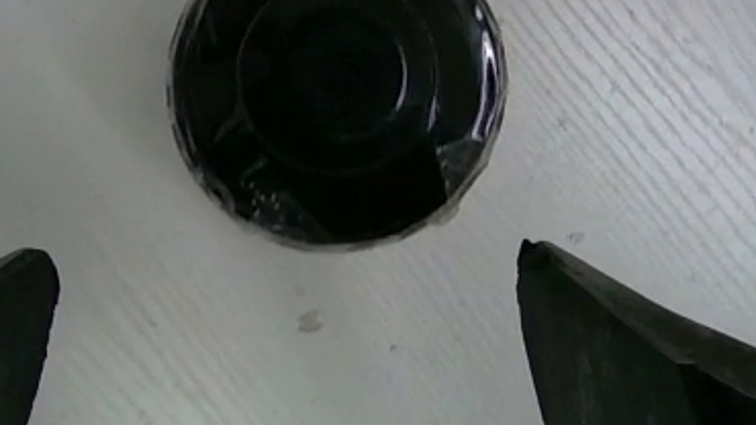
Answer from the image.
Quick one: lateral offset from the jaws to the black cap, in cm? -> 0.9 cm to the right
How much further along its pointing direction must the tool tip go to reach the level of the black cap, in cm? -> 0.7 cm
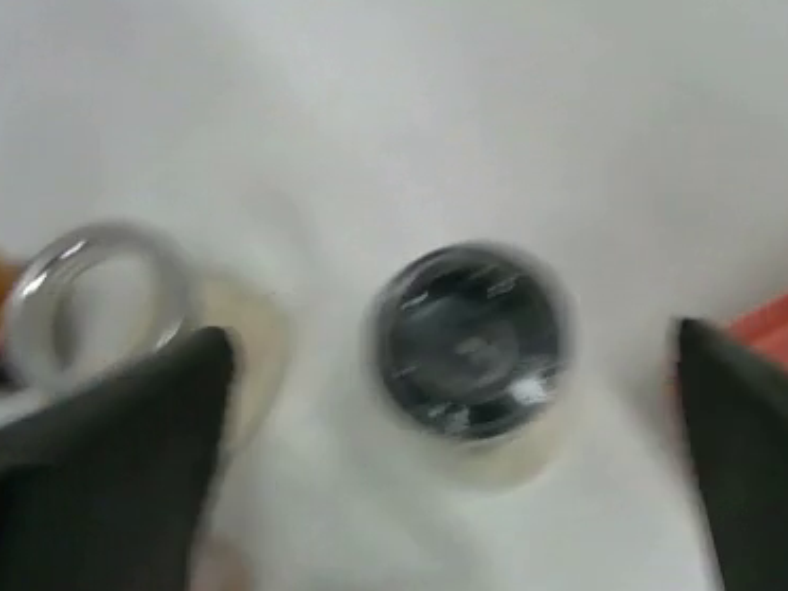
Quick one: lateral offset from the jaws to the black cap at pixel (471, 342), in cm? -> 0.2 cm to the right
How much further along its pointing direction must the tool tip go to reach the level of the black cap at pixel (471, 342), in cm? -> 5.5 cm
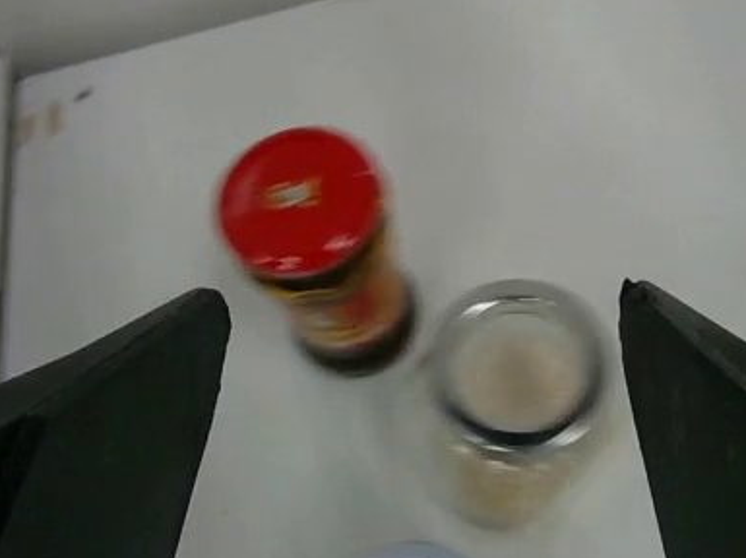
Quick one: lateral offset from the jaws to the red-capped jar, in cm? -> 5.1 cm to the left
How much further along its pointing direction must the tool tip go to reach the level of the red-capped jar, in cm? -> 10.7 cm
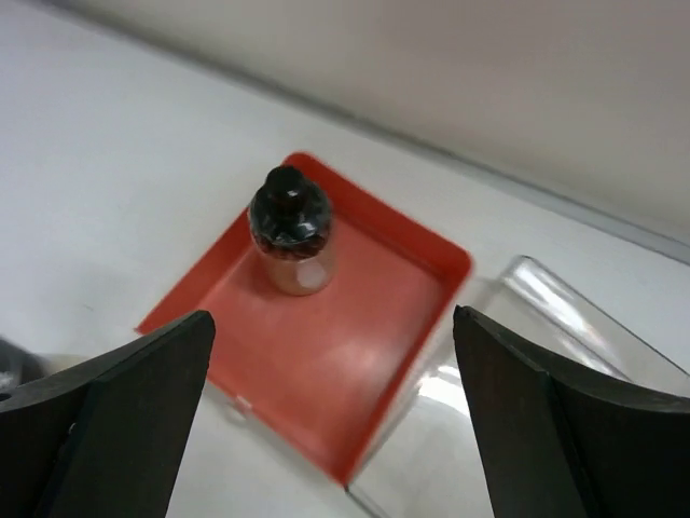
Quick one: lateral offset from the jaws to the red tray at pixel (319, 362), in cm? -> 1.7 cm to the left
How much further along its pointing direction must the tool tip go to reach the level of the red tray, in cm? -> 8.4 cm
